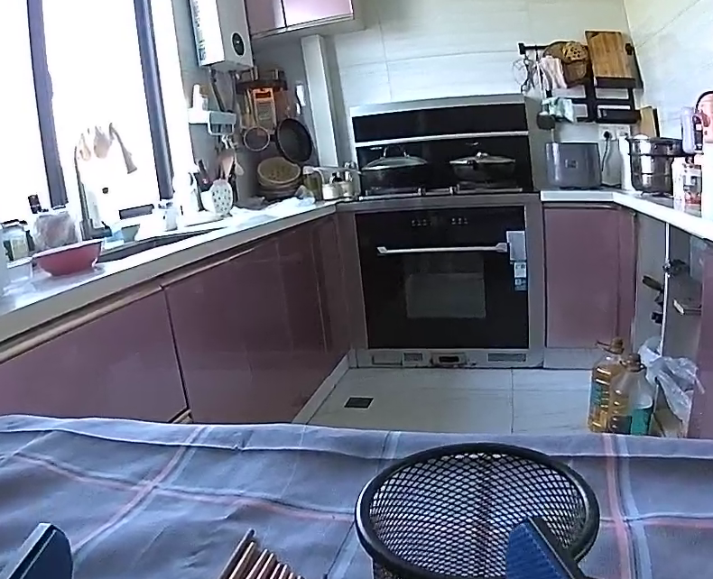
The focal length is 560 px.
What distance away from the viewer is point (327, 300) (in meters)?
2.40

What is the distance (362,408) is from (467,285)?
0.71 m

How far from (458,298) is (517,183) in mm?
620

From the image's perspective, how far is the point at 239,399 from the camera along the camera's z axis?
152.0 cm

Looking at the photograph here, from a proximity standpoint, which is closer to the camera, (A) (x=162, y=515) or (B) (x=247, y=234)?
(A) (x=162, y=515)

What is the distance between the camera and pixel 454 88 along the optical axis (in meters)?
2.72

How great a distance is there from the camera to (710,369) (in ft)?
3.72

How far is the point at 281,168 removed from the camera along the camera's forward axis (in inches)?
110.74

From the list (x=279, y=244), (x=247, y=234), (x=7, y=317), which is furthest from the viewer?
(x=279, y=244)

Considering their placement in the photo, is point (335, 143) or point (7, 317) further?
point (335, 143)

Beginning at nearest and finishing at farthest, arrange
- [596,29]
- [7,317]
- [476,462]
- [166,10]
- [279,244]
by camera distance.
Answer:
[476,462] < [7,317] < [279,244] < [166,10] < [596,29]

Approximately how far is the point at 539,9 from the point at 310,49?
122.0cm

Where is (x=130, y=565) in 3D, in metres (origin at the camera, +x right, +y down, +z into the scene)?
(-0.134, 0.165, 0.283)

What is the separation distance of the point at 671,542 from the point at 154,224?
77.79 inches

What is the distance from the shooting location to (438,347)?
2.49 meters

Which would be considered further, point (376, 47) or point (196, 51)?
point (376, 47)

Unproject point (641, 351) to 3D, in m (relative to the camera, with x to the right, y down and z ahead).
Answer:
(1.046, 0.186, 1.830)

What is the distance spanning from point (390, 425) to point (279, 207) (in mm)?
995

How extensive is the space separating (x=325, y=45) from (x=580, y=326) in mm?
1890

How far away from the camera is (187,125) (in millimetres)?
2315

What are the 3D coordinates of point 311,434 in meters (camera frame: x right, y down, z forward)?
(-0.034, 0.111, 0.417)

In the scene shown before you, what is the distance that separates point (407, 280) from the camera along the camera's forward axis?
2.44 meters

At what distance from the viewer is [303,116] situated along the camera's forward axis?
9.526 ft
